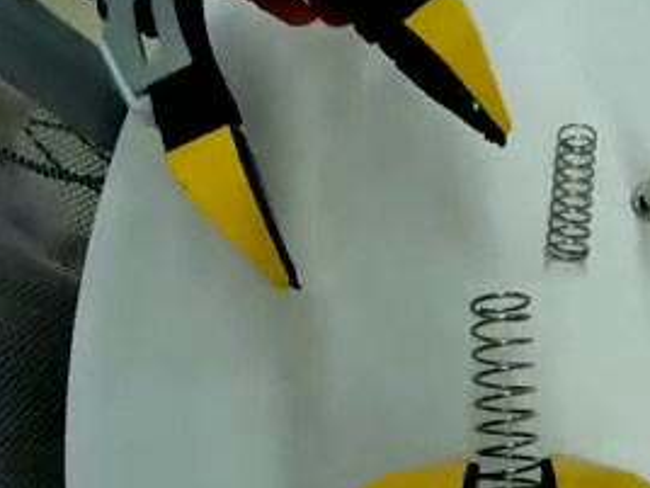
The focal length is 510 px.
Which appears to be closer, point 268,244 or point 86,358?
point 268,244

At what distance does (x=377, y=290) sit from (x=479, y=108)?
7.6cm

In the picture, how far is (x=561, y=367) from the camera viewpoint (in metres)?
0.153

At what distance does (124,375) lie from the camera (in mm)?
206

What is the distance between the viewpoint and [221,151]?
0.137m

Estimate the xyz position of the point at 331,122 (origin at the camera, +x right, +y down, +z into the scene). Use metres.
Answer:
(0.001, -0.052, 0.219)

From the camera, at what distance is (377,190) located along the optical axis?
7.85 inches

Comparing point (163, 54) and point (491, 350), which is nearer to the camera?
point (163, 54)

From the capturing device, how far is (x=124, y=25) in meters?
0.143

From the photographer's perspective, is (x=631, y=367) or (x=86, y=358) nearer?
(x=631, y=367)

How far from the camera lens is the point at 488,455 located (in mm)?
149

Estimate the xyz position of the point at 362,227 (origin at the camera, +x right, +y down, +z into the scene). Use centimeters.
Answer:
(1.4, -0.6, 19.5)

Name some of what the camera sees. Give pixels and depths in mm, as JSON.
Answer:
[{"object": "spring", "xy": [503, 394], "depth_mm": 156}]

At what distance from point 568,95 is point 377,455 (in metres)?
0.161

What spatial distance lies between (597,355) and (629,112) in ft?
0.343

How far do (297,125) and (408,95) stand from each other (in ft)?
0.167

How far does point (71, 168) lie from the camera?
0.297 metres

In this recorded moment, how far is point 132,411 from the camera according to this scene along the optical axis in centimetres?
19.8
